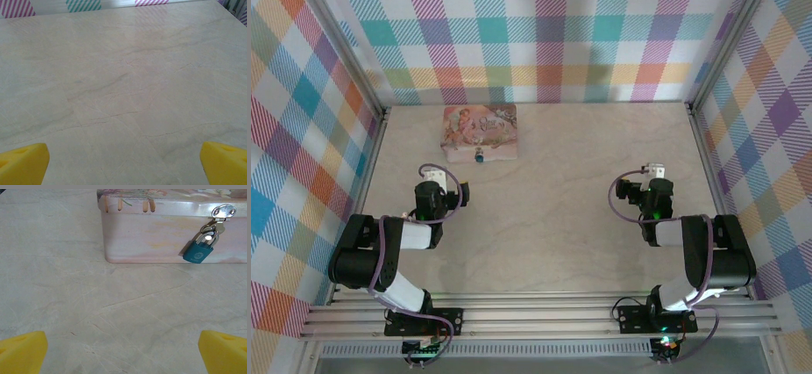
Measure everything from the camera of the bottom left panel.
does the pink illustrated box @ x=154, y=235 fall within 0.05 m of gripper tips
No.
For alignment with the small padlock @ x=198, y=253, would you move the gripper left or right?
Right.
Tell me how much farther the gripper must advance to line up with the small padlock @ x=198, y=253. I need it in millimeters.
108 mm.
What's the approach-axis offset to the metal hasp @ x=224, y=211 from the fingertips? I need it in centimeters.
9.2 cm.
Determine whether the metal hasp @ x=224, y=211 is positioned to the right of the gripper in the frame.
Yes.
